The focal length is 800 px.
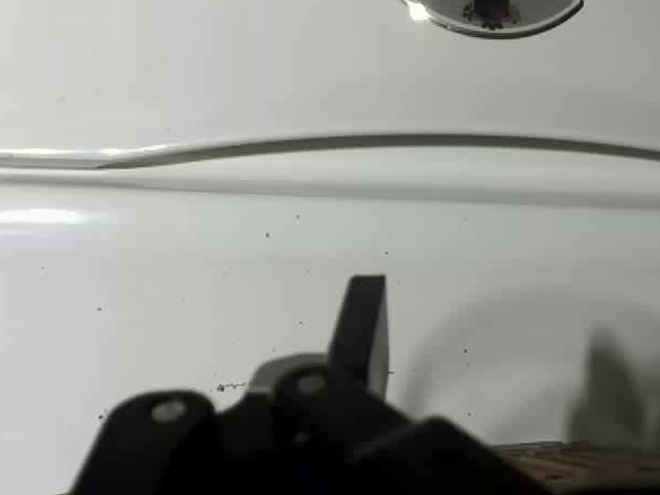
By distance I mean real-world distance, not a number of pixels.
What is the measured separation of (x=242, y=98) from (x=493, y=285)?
142 mm

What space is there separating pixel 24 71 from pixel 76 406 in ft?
0.48

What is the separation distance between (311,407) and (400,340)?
0.855ft

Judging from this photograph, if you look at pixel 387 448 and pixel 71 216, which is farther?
pixel 71 216

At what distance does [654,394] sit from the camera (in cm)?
37.8

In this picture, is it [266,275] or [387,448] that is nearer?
[387,448]

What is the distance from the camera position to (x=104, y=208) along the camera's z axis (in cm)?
35.8

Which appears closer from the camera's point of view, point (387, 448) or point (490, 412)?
point (387, 448)

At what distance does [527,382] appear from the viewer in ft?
1.24

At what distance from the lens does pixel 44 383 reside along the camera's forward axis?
0.38m

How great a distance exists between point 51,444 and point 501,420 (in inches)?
8.01

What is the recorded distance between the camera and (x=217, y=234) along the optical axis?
0.36 m

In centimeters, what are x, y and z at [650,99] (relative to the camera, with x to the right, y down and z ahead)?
(15.8, -7.3, 37.4)

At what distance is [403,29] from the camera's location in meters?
0.38

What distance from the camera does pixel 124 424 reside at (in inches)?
4.46

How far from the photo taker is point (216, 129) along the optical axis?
1.181 feet

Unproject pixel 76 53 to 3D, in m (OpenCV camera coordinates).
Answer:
(-0.107, -0.084, 0.364)

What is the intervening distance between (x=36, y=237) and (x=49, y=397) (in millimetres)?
72

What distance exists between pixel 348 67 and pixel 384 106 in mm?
25

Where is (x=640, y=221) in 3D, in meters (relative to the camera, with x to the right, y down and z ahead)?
(0.147, -0.012, 0.361)

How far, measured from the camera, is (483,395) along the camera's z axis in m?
0.38
